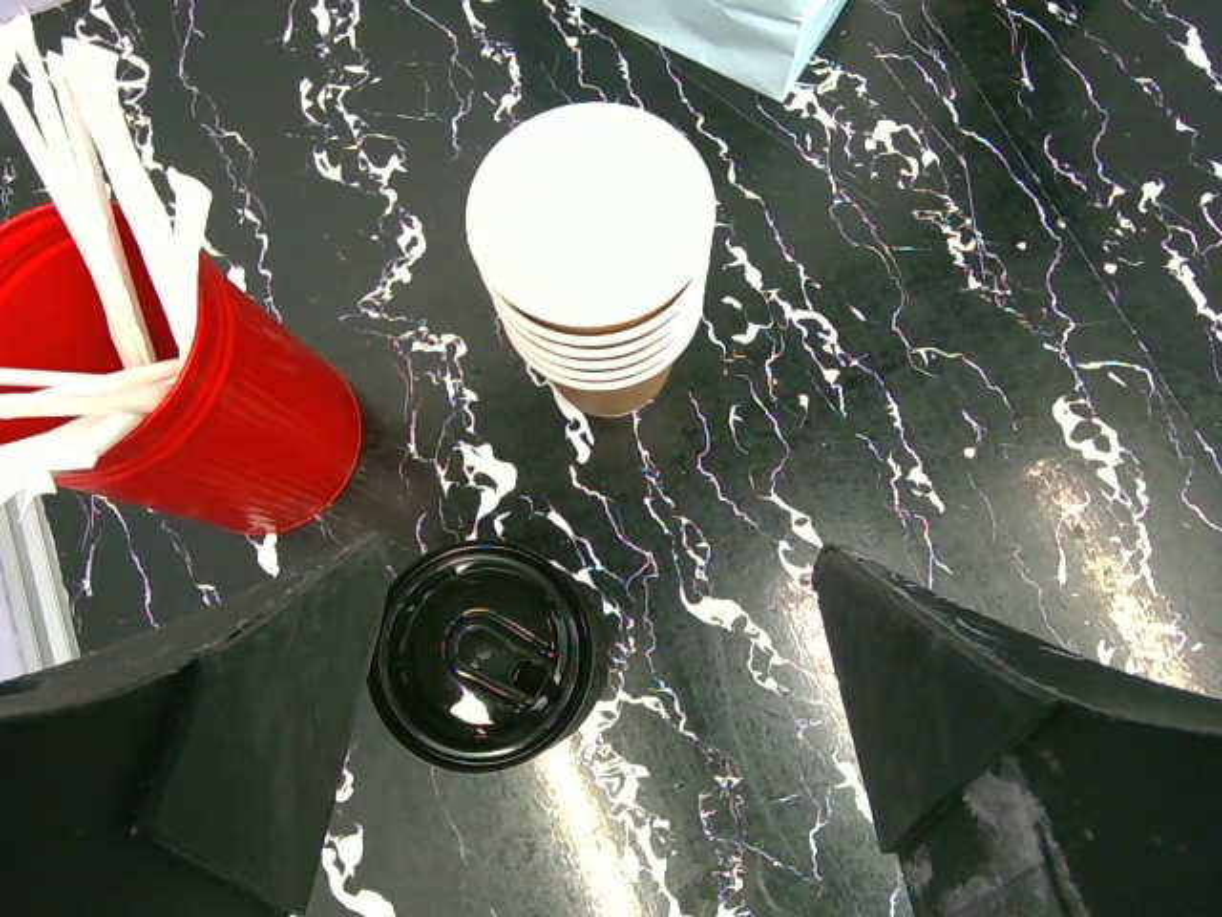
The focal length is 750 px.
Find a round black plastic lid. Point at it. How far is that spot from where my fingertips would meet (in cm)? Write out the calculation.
Where the fingertips would meet: pixel (604, 562), depth ~ 14.9 cm
Round black plastic lid: pixel (489, 658), depth ~ 30.7 cm
Forward = object depth - fingertip depth = 30.7 - 14.9 = 15.8 cm
Right of the fingertips ~ -4.9 cm
Down from the fingertips ~ 6.0 cm
Total distance = sqrt(forward**2 + right**2 + down**2) = sqrt(15.8**2 + (-4.9)**2 + 6.0**2) = 17.6 cm
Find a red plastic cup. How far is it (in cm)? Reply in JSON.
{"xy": [249, 449], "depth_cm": 31.0}
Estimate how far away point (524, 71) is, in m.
0.458
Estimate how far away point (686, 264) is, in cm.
25.4
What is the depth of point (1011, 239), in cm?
41.7
